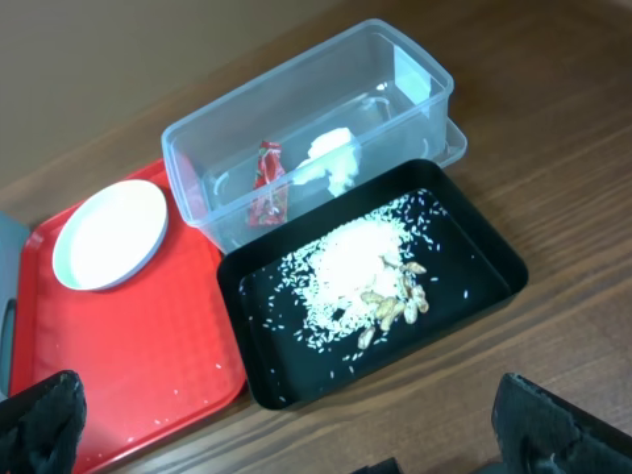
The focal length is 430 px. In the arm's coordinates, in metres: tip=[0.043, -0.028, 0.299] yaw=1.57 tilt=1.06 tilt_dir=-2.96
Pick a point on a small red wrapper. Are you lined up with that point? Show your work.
Small red wrapper: at (267, 211)
Where the gripper would land if lowered straight down: below the image
Offset right in the image ~ -0.105 m
Offset up in the image ~ 0.258 m
Image right, in the arm's axes = (cos(yaw), sin(yaw)) = (cos(1.57), sin(1.57)) = (0.001, 1.000)
Image up, in the arm's axes = (-sin(yaw), cos(yaw)) = (-1.000, 0.001)
Move = offset right * image right + offset up * image up = -0.105 * (0.001, 1.000) + 0.258 * (-1.000, 0.001) = (-0.258, -0.105) m
Goal = tip + move = (0.043, -0.028) + (-0.258, -0.105) = (-0.215, -0.133) m
Distance to move = sqrt((-0.258)**2 + (-0.105)**2) = 0.279 m
Lined up (within 0.02 m)? 0.279 >= 0.02, so no
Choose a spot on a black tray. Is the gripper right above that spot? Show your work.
Black tray: at (472, 262)
Where the gripper would land if lowered straight down: below the image
Offset right in the image ~ 0.091 m
Offset up in the image ~ 0.193 m
Image right, in the arm's axes = (cos(yaw), sin(yaw)) = (cos(1.57), sin(1.57)) = (0.001, 1.000)
Image up, in the arm's axes = (-sin(yaw), cos(yaw)) = (-1.000, 0.001)
Move = offset right * image right + offset up * image up = 0.091 * (0.001, 1.000) + 0.193 * (-1.000, 0.001) = (-0.193, 0.091) m
Goal = tip + move = (0.043, -0.028) + (-0.193, 0.091) = (-0.150, 0.063) m
Distance to move = sqrt((-0.193)**2 + 0.091**2) = 0.213 m
Lined up (within 0.02 m)? 0.213 >= 0.02, so no
